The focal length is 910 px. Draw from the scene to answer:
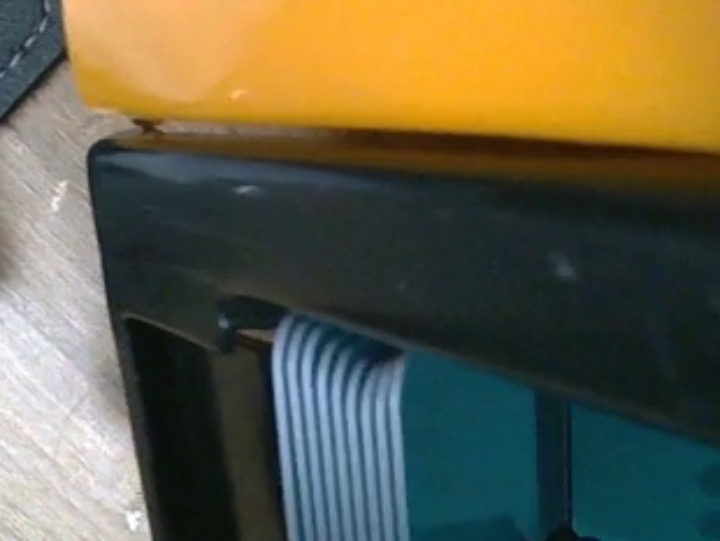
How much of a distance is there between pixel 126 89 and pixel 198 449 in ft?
0.10

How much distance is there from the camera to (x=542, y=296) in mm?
39

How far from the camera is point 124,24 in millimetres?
66

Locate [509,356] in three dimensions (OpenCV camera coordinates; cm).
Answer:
(0.7, 0.4, 4.1)

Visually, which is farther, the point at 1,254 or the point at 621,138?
the point at 1,254

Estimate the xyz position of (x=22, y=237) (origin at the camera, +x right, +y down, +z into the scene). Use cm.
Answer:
(-4.3, -0.4, 11.3)

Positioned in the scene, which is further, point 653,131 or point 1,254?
point 1,254

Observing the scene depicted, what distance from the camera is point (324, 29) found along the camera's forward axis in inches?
1.94

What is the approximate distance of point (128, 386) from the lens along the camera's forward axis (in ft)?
0.26

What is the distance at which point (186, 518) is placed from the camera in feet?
0.27

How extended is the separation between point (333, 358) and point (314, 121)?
15mm

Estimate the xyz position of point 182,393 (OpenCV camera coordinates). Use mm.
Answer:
(-15, 10, 75)

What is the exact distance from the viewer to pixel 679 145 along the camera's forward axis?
36mm

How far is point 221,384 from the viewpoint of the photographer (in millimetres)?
70

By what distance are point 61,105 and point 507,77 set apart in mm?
81

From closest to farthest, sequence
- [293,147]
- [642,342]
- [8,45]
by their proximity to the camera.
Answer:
[642,342] → [293,147] → [8,45]

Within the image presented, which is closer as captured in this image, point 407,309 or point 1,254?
point 407,309

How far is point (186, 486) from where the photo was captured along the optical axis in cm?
8.0

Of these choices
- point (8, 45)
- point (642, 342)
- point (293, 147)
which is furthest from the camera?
point (8, 45)

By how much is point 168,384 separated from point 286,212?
29 millimetres

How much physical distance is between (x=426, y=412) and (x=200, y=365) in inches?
0.82

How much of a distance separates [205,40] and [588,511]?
7.4 centimetres

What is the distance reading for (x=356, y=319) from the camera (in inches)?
1.97
